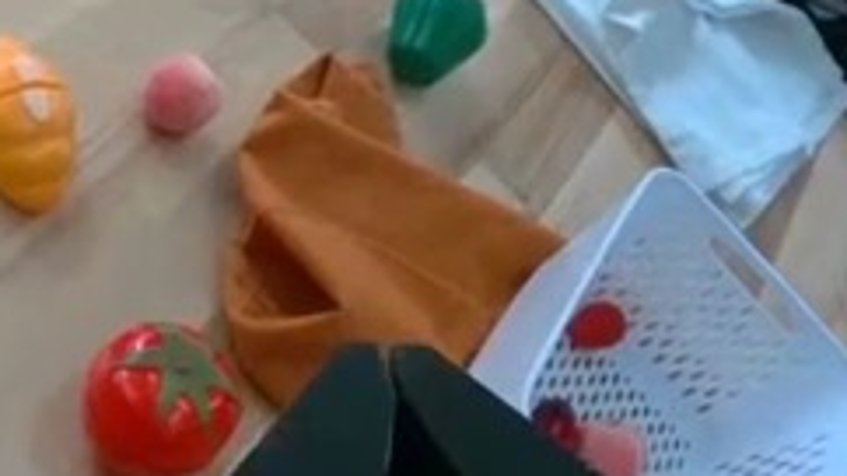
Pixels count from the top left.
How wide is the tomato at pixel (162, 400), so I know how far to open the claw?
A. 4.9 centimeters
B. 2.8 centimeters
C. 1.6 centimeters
A. 4.9 centimeters
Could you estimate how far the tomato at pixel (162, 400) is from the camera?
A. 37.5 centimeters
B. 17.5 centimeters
A. 37.5 centimeters
